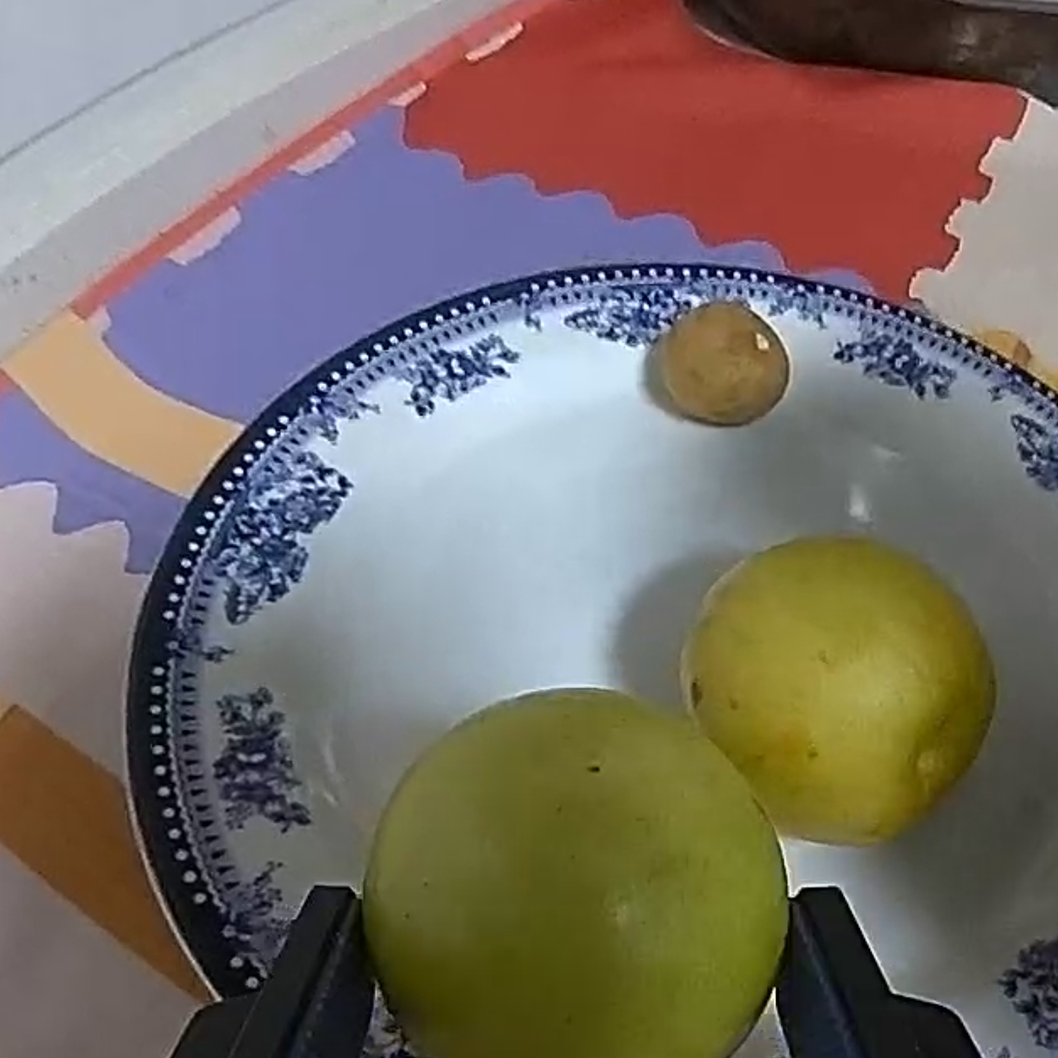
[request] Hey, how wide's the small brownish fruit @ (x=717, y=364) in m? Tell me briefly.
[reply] It's about 0.032 metres across.
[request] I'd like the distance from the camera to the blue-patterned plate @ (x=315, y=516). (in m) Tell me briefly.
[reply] That's 0.212 metres.
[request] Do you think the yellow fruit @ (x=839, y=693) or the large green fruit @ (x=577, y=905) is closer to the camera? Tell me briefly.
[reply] Pretty sure it's the large green fruit.
